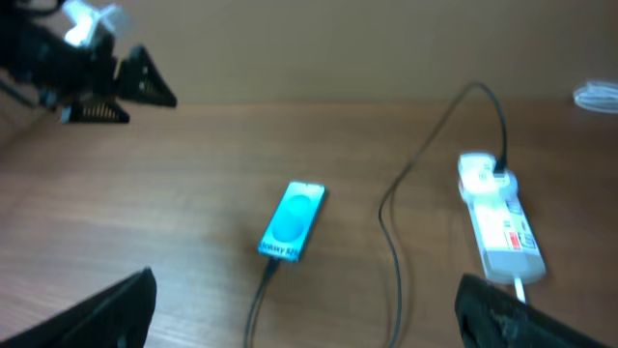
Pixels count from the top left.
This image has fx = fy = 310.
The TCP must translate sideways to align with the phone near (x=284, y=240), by 3.5 cm left.
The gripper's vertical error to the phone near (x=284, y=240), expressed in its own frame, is 21.8 cm down.
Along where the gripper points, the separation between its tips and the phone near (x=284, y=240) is 31.8 cm.
